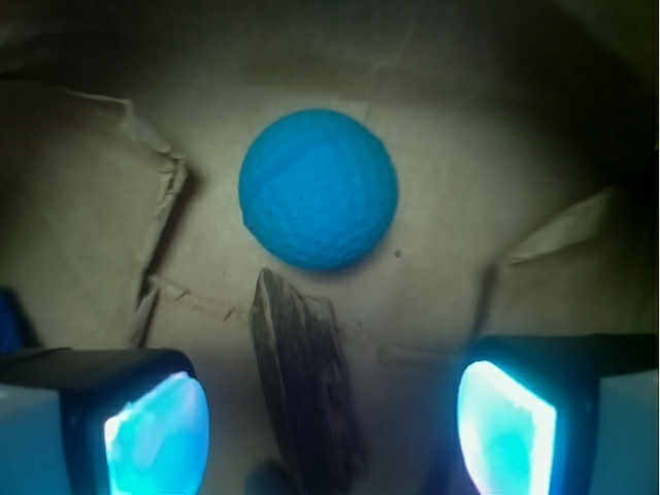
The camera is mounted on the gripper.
In the real scene, point (301,444) and point (173,190) are separated by 3.5 in, point to point.
Point (514,117) sits 4.2 in from the camera.
The distance of point (157,26) from point (654,290) is about 7.0 in.
